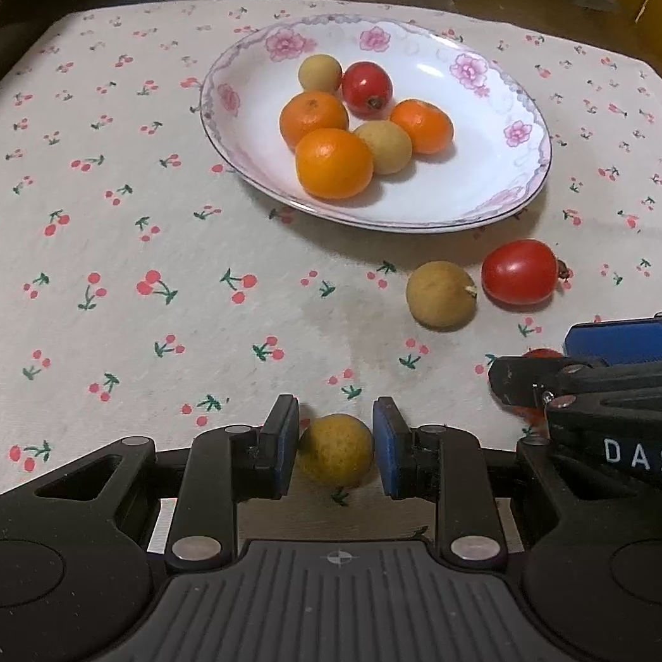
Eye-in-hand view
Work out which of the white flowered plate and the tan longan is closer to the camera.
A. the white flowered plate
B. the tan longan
B.
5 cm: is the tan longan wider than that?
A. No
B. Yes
A.
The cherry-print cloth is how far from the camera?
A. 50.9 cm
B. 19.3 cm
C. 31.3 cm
B.
